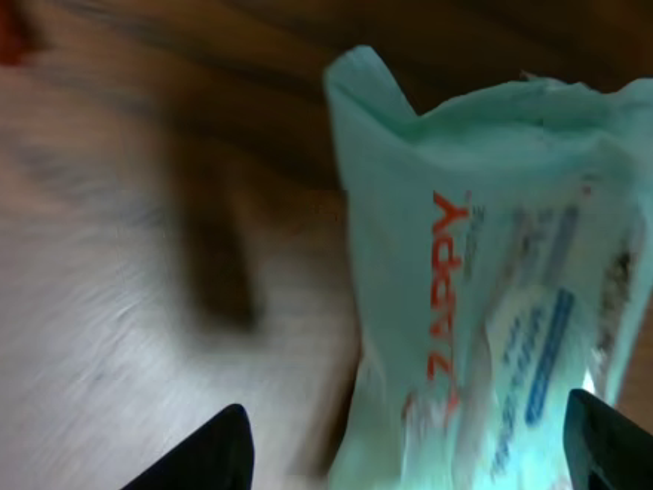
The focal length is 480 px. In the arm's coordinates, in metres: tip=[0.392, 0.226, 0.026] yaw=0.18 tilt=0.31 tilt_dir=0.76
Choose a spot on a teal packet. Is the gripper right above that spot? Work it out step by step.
Teal packet: at (511, 187)
Spot straight below the gripper: (371, 386)
Gap right in the image ~ 0.030 m
Gap up in the image ~ 0.047 m
Image right, in the arm's axes = (cos(yaw), sin(yaw)) = (cos(0.18), sin(0.18)) = (0.984, 0.179)
Image up, in the arm's axes = (-sin(yaw), cos(yaw)) = (-0.179, 0.984)
Move = gap right * image right + gap up * image up = 0.030 * (0.984, 0.179) + 0.047 * (-0.179, 0.984) = (0.021, 0.052) m
Target = tip + move = (0.392, 0.226) + (0.021, 0.052) = (0.413, 0.278) m
Distance to move = sqrt(0.021**2 + 0.052**2) = 0.056 m
Lined up (within 0.02 m)? 0.056 >= 0.02, so no
